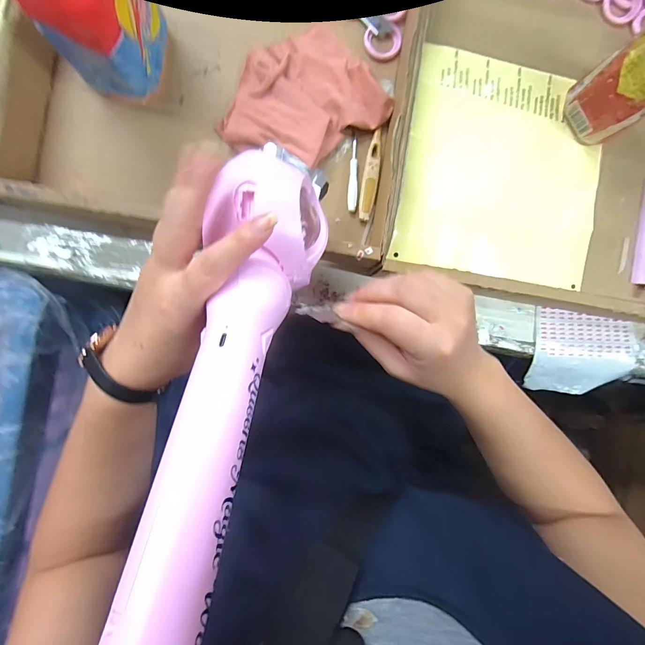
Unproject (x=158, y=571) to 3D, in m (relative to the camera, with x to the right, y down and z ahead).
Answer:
(-0.065, 0.099, 0.142)

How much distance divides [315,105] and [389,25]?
115 mm

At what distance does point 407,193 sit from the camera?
358mm

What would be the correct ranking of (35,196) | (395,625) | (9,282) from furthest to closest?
(9,282)
(35,196)
(395,625)

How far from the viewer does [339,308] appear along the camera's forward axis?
251mm

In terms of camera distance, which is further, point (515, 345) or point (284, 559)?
point (515, 345)

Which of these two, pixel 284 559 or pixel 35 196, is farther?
pixel 35 196

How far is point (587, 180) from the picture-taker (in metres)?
0.37

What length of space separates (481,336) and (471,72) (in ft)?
0.87

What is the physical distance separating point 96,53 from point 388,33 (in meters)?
0.27

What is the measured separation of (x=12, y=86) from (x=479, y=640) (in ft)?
1.69

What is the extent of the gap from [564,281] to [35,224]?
1.764 feet

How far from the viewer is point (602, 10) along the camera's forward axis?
0.37 metres

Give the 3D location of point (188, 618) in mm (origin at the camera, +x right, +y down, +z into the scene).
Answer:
(-52, 114, 137)

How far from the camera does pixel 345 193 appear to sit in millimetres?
359

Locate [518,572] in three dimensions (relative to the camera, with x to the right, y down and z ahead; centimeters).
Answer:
(11.1, 14.2, 20.2)

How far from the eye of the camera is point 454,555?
21.5 cm

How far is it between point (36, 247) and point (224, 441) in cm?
33.3

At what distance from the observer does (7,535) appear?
33.9 cm

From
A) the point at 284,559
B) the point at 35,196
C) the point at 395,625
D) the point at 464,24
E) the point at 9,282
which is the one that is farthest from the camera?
the point at 464,24

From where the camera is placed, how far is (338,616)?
191 millimetres

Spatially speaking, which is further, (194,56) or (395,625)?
(194,56)

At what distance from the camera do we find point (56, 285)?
0.38 metres
